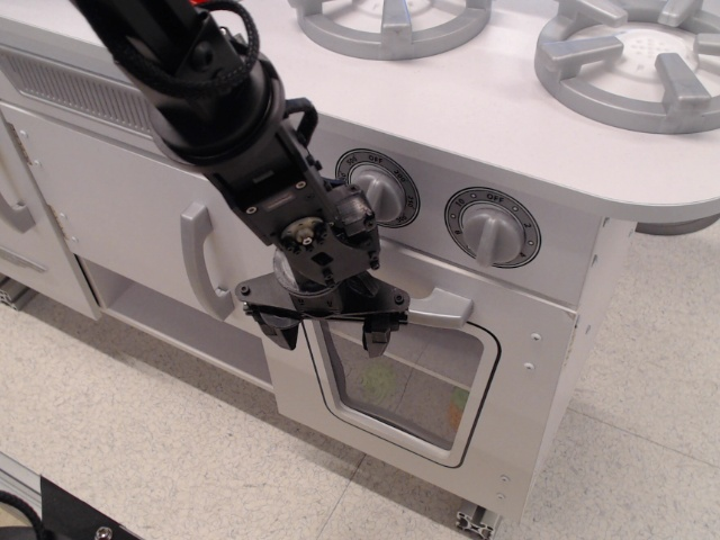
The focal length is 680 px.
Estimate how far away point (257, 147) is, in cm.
22.9
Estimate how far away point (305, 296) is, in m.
0.35
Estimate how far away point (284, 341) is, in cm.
44.2
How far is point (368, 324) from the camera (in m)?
0.41
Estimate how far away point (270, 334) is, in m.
0.43
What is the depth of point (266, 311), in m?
0.41
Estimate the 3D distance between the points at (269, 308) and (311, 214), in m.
0.14
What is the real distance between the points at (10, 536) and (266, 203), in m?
0.16
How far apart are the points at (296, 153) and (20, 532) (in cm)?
17.6
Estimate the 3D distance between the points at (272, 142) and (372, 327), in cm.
18.2
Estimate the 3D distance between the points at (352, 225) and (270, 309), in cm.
10.9
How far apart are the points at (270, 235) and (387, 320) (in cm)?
13.5
